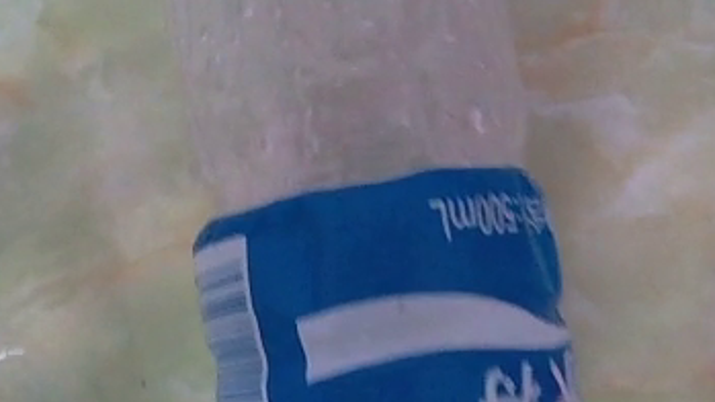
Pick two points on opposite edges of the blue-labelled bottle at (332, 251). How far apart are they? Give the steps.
Real span: about 5.8 cm
Opposite edges: (200, 273), (548, 217)
Apparent span = sqrt((548 - 200)^2 + (273 - 217)^2) = 352 px
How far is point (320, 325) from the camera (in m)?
0.117
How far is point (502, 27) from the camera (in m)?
0.183
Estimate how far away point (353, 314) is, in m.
0.116
